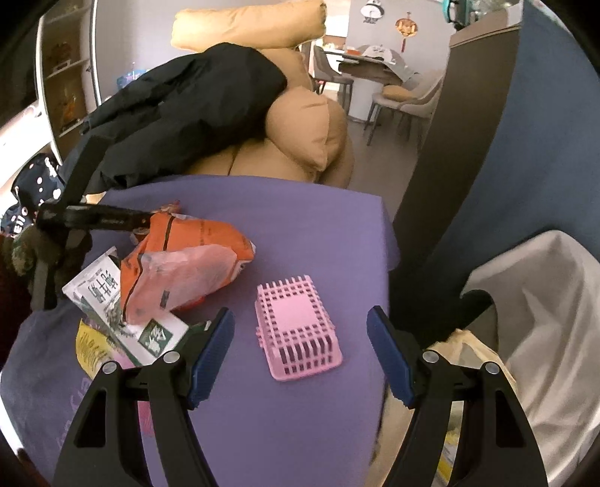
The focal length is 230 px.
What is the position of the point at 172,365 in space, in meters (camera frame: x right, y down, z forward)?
(-0.044, 0.039, 0.064)

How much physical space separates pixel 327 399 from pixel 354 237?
0.19 m

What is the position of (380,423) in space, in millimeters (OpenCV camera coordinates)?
(65, 140, 142)

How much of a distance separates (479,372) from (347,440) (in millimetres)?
125

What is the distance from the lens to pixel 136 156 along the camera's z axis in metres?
0.34

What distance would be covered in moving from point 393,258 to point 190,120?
1.595 ft

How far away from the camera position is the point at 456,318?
387mm

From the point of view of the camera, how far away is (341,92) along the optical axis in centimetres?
263.9

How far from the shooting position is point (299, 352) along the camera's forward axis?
0.15 metres

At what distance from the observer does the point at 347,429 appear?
0.453 ft

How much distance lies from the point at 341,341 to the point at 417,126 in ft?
8.67

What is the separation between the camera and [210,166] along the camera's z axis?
1.502 feet

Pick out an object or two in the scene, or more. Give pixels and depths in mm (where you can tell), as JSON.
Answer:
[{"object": "dark blue partition", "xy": [506, 131]}, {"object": "black jacket", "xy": [180, 109], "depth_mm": 424}, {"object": "upturned pink plastic basket", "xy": [296, 330], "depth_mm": 161}, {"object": "white bag", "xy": [544, 318]}]

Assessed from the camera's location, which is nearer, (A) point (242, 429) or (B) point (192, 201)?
(A) point (242, 429)

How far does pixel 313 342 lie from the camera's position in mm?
157

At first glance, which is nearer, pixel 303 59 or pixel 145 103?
pixel 145 103

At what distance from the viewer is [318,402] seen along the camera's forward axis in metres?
0.15

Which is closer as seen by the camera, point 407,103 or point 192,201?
point 192,201
